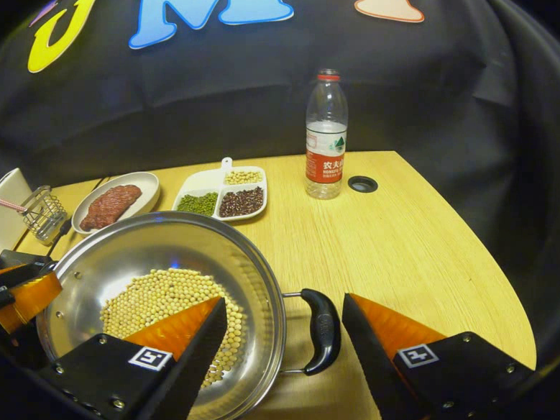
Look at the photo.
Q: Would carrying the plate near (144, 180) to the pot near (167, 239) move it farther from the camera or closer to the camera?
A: Closer.
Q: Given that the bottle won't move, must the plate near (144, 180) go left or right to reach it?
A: Right.
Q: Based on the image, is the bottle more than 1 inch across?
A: Yes.
